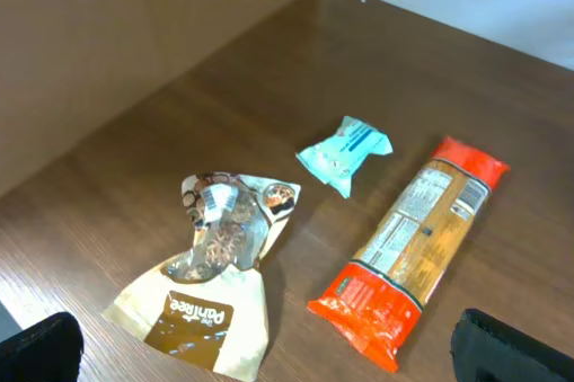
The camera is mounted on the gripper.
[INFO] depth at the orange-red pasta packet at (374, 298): 35.5 cm
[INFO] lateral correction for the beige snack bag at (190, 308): left
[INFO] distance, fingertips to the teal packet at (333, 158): 36.4 cm
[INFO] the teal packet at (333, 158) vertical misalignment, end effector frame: down: 7.5 cm
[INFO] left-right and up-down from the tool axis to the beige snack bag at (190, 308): left: 8.5 cm, down: 17.7 cm
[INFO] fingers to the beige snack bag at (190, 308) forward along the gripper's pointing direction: 20.3 cm
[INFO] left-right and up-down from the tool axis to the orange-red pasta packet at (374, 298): right: 9.5 cm, down: 16.7 cm
